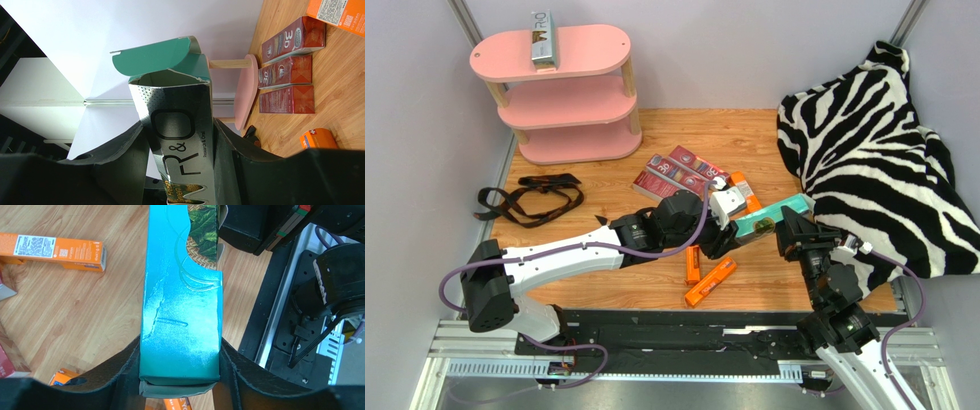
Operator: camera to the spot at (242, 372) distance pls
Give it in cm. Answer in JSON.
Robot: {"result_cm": 8.6}
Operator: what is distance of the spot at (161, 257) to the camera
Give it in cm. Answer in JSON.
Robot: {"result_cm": 12.3}
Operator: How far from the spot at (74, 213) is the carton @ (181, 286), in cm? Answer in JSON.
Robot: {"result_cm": 37.2}
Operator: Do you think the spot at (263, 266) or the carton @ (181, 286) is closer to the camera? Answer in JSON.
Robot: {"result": "carton @ (181, 286)"}
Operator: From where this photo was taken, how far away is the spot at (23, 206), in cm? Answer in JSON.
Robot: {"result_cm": 39.4}
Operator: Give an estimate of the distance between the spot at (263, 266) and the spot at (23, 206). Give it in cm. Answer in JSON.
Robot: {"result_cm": 42.9}
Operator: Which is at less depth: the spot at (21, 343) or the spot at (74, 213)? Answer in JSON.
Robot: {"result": "spot at (21, 343)"}
